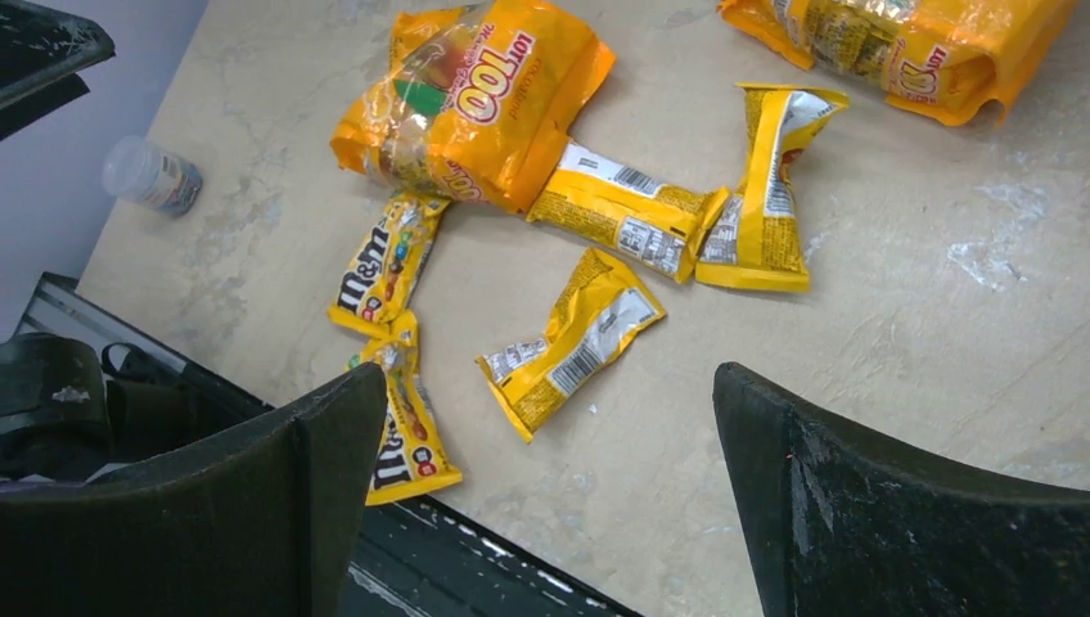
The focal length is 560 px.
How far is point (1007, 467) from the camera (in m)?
0.268
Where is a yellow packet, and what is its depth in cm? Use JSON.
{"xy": [607, 307], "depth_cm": 34.0}
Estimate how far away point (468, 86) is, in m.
0.350
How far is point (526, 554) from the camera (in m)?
0.347
